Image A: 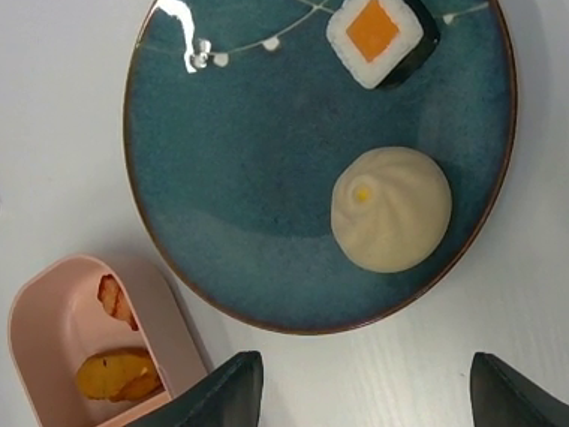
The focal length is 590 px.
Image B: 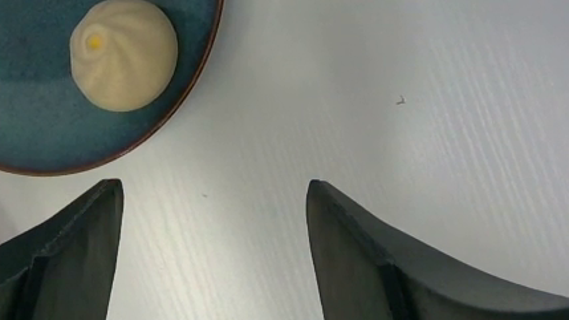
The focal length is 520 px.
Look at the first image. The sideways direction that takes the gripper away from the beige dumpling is left.
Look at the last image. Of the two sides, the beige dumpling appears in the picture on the left.
